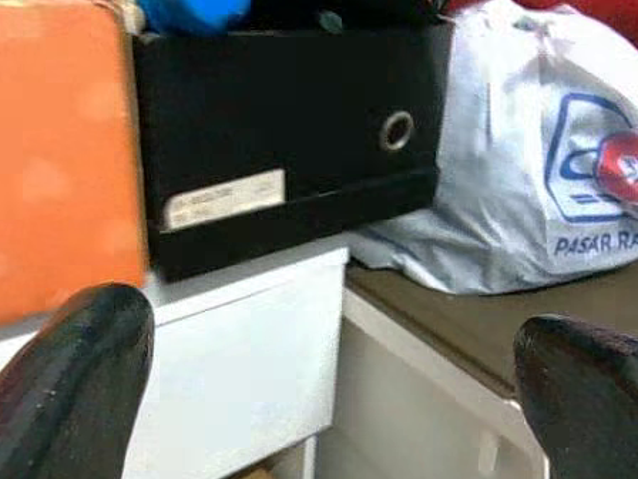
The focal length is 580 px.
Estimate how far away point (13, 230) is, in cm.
26.1
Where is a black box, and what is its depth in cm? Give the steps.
Position in the image: (285, 138)
Edge pixels: (291, 31), (298, 243)
Apparent span = √((298 - 291)² + (243 - 31)²) = 212 px
Physical span ≈ 12.2 cm
Distance = focal length × physical span / apparent span = 580 × 12.2 / 212 = 33.4 cm
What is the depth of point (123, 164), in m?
0.276
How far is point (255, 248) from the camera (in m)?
0.341
